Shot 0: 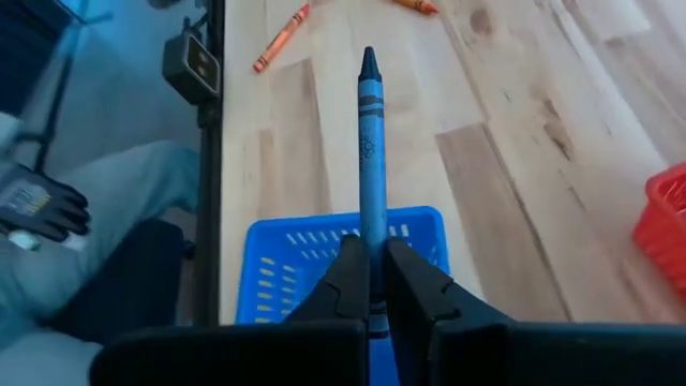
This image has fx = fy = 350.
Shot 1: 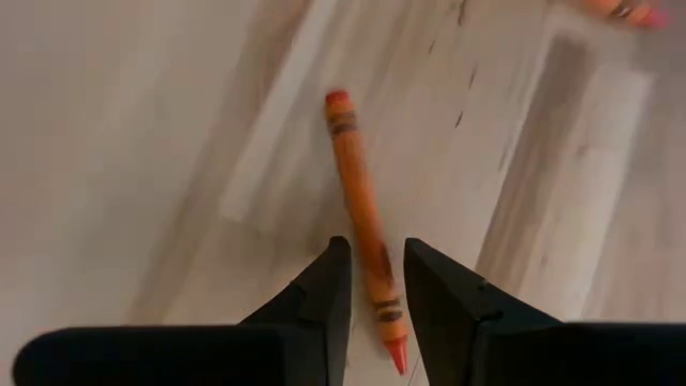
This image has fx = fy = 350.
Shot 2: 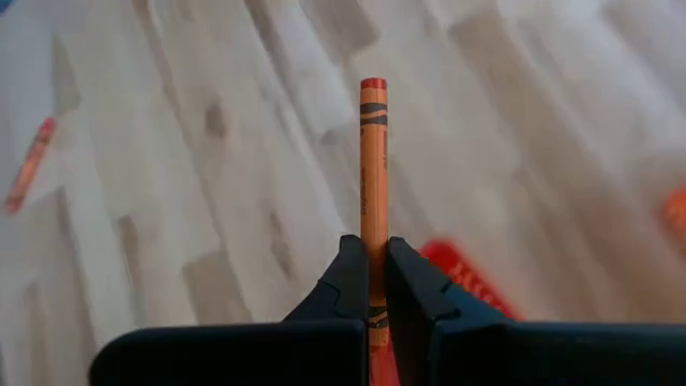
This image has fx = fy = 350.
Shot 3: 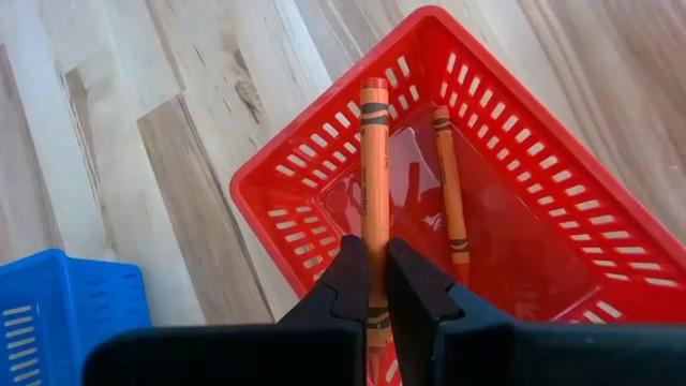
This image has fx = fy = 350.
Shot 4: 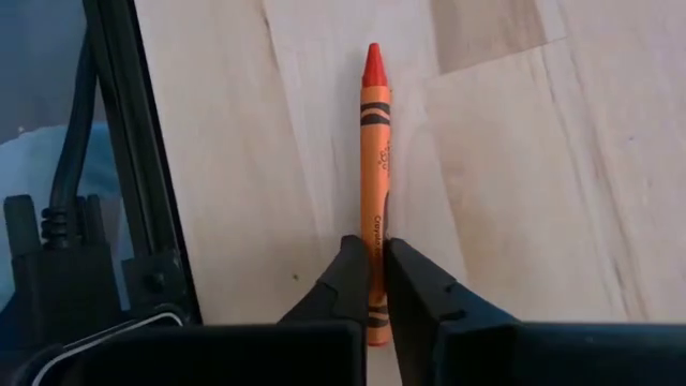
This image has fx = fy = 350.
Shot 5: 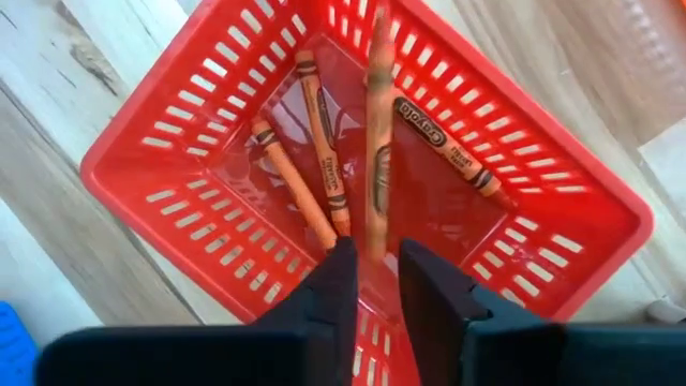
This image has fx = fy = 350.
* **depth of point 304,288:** 7.0 centimeters
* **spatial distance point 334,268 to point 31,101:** 18.7 centimeters
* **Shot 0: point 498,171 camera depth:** 24.3 centimeters
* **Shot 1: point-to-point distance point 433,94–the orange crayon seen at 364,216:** 4.7 centimeters
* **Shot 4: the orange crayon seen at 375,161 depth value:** 8.6 centimeters
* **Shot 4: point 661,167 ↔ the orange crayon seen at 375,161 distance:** 6.4 centimeters
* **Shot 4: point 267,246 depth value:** 9.7 centimeters
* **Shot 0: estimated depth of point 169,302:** 59.7 centimeters
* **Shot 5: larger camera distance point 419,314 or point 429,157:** point 429,157
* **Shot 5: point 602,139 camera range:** 15.8 centimeters
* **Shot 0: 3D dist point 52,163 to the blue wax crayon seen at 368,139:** 203.6 centimeters
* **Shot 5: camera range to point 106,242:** 17.3 centimeters
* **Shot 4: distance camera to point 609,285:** 8.0 centimeters
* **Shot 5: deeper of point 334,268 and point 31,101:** point 31,101
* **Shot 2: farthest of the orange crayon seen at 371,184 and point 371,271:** the orange crayon seen at 371,184
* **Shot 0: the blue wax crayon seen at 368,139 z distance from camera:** 10.2 centimeters
